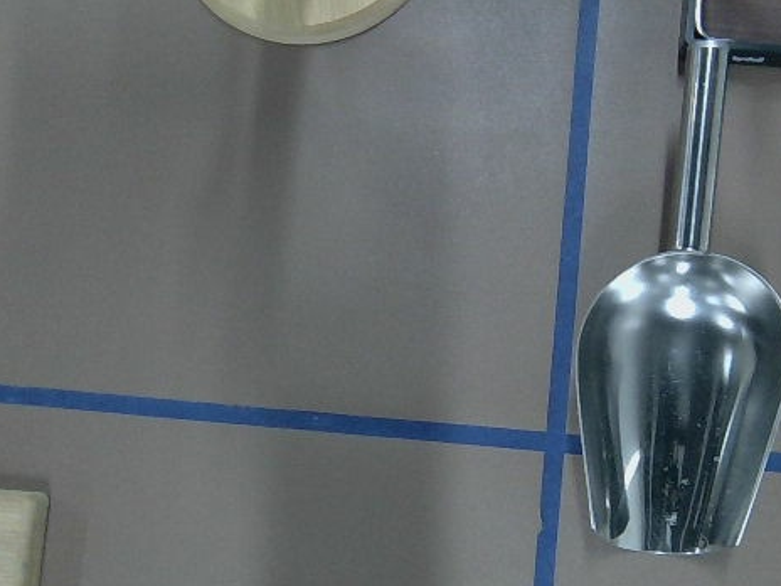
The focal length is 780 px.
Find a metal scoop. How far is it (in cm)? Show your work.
Position in the image: (685, 339)
Edges: (598, 297), (778, 297)
Size in pixels = 778 - 598 = 180 px
True size ~ 8.0 cm
Depth = focal length * true size / size in pixels = 780 * 8.0 / 180 = 34.7 cm
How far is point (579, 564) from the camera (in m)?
0.39
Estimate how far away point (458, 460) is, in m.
0.40
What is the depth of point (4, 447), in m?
0.41
